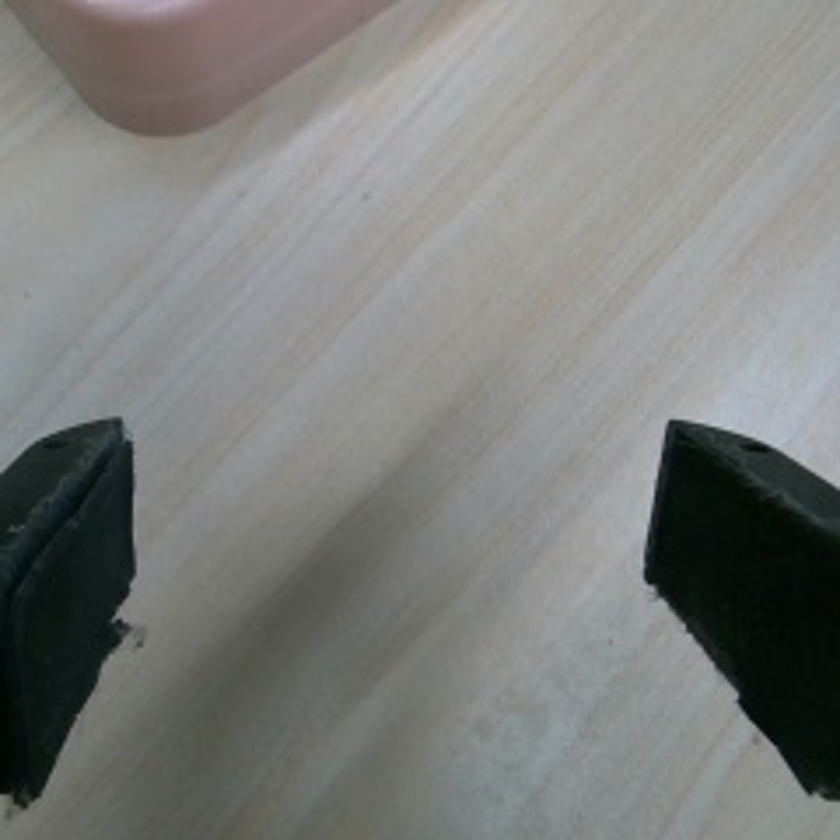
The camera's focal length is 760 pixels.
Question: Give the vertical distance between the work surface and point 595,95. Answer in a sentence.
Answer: Measured up from the work surface, point 595,95 is at 0.0 inches.

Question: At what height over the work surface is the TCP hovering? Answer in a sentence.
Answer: To bring its tips level with the work surface, the hand must descend 1.3 inches.

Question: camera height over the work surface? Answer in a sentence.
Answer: The camera is 5.7 inches above the work surface.

